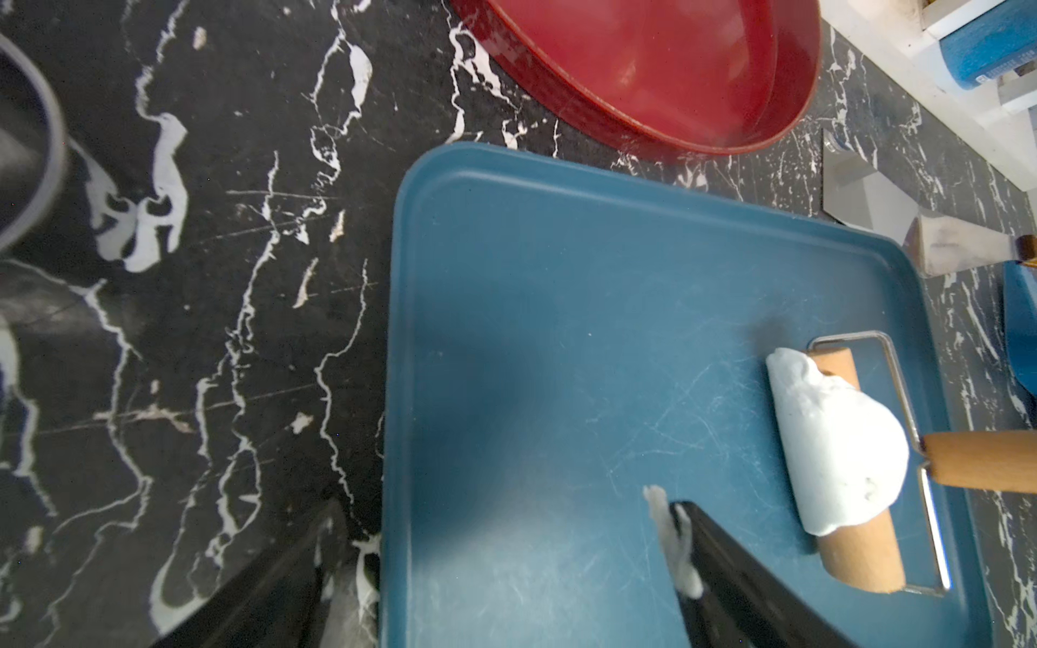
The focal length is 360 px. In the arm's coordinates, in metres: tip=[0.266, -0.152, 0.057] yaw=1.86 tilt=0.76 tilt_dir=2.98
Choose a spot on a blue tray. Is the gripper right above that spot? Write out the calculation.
Blue tray: pixel (596, 302)
Spot straight below the gripper: (462, 483)
Error right in the picture ≈ 0.063 m
Error up in the picture ≈ 0.070 m
Picture right, in the arm's axes = (cos(yaw), sin(yaw)) = (cos(1.86), sin(1.86)) = (-0.285, 0.958)
Picture up, in the arm's axes = (-sin(yaw), cos(yaw)) = (-0.958, -0.285)
Move = error right × picture right + error up × picture up = 0.063 × (-0.285, 0.958) + 0.070 × (-0.958, -0.285) = (-0.085, 0.040) m
New position = tip + move = (0.266, -0.152) + (-0.085, 0.040) = (0.181, -0.112) m
Distance to move = √((-0.085)² + 0.040²) = 0.094 m
Lined up (within 0.02 m)? 0.094 ≥ 0.02, so no
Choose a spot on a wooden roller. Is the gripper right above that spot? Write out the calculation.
Wooden roller: pixel (859, 549)
Spot straight below the gripper: (462, 483)
Error right in the picture ≈ 0.195 m
Error up in the picture ≈ -0.040 m
Picture right, in the arm's axes = (cos(yaw), sin(yaw)) = (cos(1.86), sin(1.86)) = (-0.285, 0.958)
Picture up, in the arm's axes = (-sin(yaw), cos(yaw)) = (-0.958, -0.285)
Move = error right × picture right + error up × picture up = 0.195 × (-0.285, 0.958) + (-0.040) × (-0.958, -0.285) = (-0.017, 0.198) m
New position = tip + move = (0.266, -0.152) + (-0.017, 0.198) = (0.249, 0.046) m
Distance to move = √((-0.017)² + 0.198²) = 0.199 m
Lined up (within 0.02 m)? 0.199 ≥ 0.02, so no
